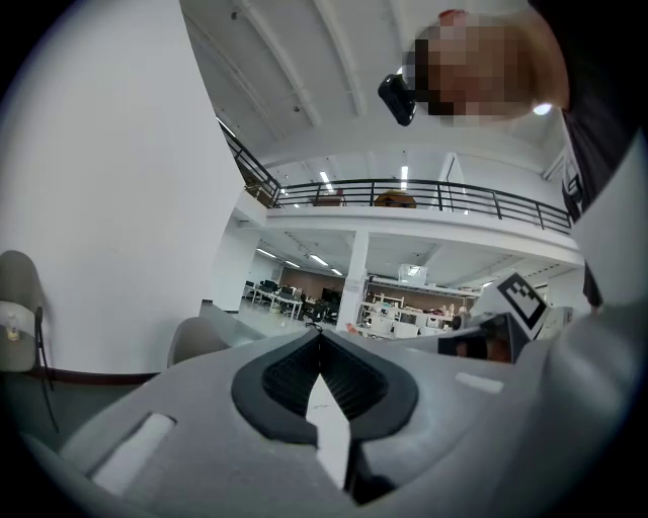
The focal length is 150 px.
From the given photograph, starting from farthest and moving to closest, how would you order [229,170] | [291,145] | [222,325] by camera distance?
[291,145]
[222,325]
[229,170]

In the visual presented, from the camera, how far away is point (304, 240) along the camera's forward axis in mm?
4828

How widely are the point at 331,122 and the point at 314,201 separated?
3224mm

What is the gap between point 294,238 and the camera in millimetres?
4807

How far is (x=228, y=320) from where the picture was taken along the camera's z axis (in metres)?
3.01

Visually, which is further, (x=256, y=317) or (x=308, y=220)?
(x=256, y=317)

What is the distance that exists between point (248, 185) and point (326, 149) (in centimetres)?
248.3

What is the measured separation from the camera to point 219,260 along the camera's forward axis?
3.97 metres

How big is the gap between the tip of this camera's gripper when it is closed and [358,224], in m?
2.76

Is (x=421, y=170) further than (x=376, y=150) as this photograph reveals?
Yes

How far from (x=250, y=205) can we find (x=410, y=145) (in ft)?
14.05

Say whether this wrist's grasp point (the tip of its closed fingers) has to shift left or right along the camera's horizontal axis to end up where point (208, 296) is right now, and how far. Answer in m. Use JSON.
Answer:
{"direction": "left", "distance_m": 3.207}

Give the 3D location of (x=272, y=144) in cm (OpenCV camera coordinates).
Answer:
(-190.4, -444.5, 503.6)

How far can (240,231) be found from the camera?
450.8 cm

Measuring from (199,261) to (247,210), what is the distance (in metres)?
2.36

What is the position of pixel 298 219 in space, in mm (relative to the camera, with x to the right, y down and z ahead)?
(-510, -841, 3248)

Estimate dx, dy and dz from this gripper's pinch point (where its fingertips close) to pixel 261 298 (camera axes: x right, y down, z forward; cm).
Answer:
(-284.8, 191.3, 675.0)

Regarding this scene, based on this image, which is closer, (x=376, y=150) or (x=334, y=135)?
(x=376, y=150)

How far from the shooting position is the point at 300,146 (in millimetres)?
4410

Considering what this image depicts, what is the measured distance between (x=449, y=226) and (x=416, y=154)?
3.90 metres

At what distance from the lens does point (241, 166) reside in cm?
301.0

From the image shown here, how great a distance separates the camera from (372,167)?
5375 millimetres

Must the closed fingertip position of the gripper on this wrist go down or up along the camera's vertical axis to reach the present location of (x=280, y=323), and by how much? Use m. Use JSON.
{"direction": "down", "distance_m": 2.198}

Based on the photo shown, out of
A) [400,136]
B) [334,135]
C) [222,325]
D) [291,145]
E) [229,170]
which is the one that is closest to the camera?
[229,170]

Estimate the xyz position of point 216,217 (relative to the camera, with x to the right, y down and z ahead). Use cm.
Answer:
(-94.8, -36.6, 119.8)

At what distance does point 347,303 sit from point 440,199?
8.609 feet

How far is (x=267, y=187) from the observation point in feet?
13.40
